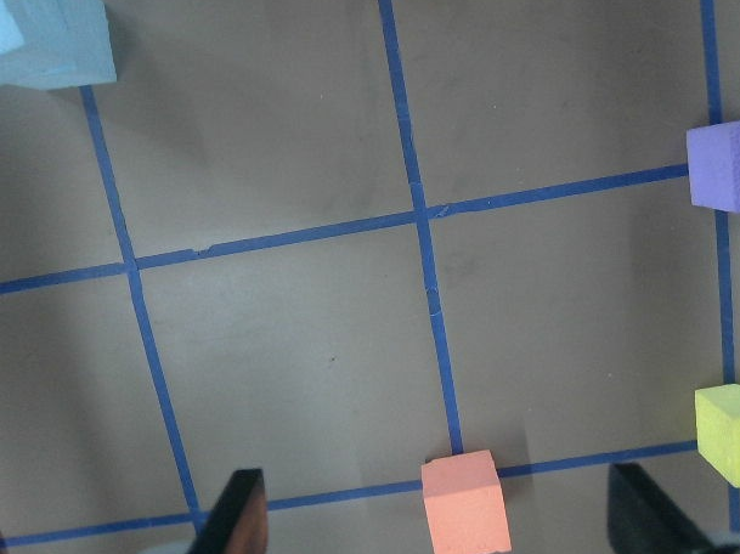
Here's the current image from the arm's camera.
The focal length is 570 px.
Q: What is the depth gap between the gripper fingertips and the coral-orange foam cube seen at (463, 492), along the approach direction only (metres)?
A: 0.260
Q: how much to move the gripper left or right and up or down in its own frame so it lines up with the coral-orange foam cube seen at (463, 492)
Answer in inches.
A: 1.7 to the right and 5.5 down
